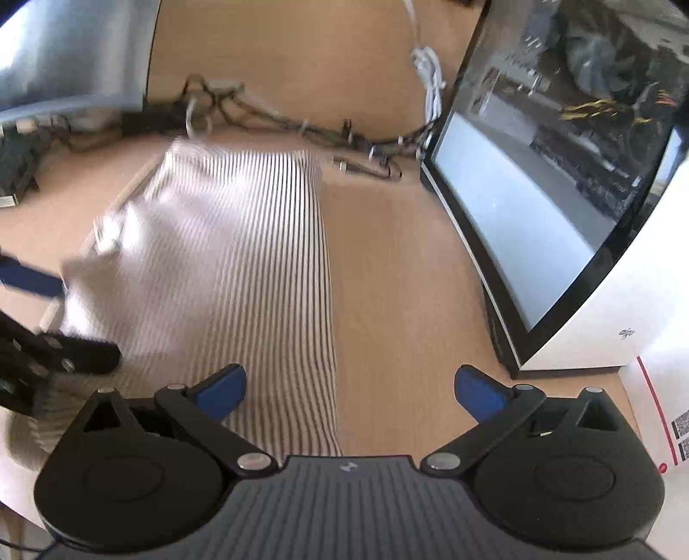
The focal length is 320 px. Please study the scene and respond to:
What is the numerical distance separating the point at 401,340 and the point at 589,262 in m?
0.149

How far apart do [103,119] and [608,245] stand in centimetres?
64.0

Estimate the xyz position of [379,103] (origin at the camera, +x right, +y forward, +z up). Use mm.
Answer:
(46, 448, 302)

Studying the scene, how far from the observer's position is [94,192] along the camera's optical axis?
0.251 m

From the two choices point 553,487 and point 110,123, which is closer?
point 553,487

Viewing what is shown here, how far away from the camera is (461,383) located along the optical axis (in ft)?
0.385

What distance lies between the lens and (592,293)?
0.171 meters

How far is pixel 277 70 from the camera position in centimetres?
39.2

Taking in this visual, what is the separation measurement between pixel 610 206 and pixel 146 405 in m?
0.263

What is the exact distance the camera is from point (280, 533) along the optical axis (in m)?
0.039

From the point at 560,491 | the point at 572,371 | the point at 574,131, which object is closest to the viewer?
the point at 560,491

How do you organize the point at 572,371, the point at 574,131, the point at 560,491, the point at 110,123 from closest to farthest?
the point at 560,491, the point at 574,131, the point at 572,371, the point at 110,123

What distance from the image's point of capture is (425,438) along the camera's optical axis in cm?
18.1

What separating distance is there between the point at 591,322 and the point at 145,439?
273mm

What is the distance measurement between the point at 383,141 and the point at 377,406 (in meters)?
0.422

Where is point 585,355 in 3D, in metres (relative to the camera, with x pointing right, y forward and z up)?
(0.215, 0.233, -0.058)

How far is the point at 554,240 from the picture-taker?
0.214 meters

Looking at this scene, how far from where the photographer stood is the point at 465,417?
0.197 m

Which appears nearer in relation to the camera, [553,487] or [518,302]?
[553,487]

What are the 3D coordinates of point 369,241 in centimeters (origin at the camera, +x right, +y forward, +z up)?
(1.8, 30.7, 5.0)

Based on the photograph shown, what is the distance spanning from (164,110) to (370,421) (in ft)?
1.586

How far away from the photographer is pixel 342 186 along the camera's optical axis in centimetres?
37.6

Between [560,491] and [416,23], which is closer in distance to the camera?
[560,491]
